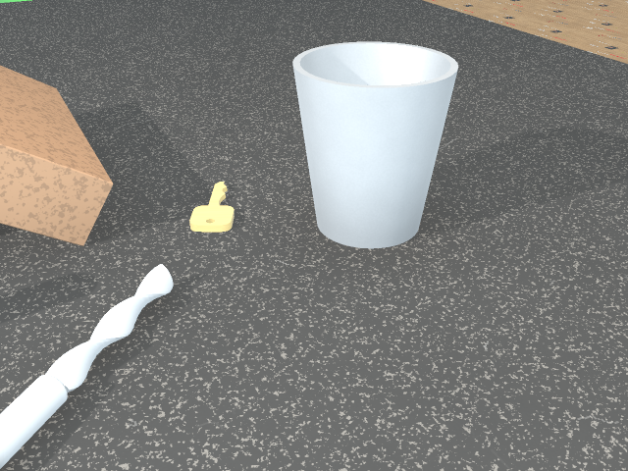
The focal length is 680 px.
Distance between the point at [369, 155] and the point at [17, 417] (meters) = 0.154
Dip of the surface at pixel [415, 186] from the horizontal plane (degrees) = 82
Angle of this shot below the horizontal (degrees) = 30
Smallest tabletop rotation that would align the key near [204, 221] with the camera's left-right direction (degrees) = 89
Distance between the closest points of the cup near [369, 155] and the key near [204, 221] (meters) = 0.038
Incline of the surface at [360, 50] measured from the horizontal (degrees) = 82
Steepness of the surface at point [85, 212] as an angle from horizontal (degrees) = 90
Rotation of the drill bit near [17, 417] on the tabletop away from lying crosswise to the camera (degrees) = 70
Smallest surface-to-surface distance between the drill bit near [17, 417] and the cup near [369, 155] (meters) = 0.073
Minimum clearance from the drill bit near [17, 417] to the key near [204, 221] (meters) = 0.045
